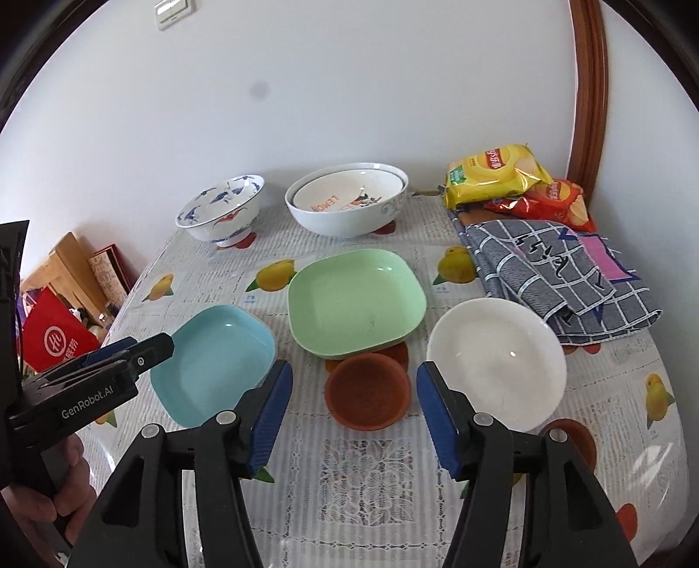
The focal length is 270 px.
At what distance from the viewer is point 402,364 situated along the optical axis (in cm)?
25.6

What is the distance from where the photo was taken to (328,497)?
0.582ft

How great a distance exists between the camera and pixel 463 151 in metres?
0.450

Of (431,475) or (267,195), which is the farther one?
(267,195)

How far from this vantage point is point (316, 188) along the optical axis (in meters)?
0.456

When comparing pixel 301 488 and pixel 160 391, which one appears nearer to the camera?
pixel 301 488

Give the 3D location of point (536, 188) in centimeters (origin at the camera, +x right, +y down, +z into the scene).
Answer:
(31.0, -18.7, 35.6)

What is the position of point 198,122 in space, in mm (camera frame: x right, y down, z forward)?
(-322, -361, 397)

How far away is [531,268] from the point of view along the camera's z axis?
0.238m

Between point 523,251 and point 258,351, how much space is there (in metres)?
0.339

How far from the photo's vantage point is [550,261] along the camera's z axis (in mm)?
279

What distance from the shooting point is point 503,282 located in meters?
0.261

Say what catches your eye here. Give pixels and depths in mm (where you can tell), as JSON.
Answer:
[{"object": "light switch", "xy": [173, 11]}, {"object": "plain white wall", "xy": [349, 109], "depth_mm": 406}, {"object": "brown saucer", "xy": [367, 391], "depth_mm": 227}]

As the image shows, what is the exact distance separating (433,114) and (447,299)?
36.1 cm

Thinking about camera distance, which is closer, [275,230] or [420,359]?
[420,359]

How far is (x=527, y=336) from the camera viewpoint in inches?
8.12

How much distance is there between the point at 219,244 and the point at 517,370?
0.504 m

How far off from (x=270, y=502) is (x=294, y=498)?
23mm
